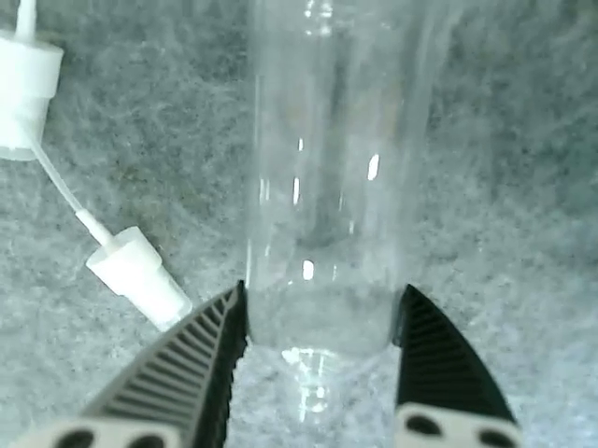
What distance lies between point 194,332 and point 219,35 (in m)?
0.09

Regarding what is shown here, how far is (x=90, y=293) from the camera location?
0.17 m

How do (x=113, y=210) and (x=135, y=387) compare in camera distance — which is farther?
(x=113, y=210)

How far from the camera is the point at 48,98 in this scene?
5.45 inches

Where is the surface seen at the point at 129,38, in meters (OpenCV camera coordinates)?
(-0.048, -0.055, 0.128)

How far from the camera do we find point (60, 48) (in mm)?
134

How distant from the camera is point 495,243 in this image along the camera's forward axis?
15.5cm

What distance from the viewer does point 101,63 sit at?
5.24 inches

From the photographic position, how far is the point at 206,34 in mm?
127

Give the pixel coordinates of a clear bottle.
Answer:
[327,187]

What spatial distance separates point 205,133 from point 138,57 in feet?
0.10

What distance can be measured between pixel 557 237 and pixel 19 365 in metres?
0.23

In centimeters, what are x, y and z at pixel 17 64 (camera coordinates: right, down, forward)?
(-8.4, -4.8, 13.0)

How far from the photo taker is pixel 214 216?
15.2cm

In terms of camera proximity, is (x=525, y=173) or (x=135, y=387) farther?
(x=525, y=173)

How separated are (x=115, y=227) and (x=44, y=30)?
6.7cm

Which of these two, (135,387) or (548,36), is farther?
(548,36)

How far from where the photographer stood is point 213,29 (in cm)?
12.7
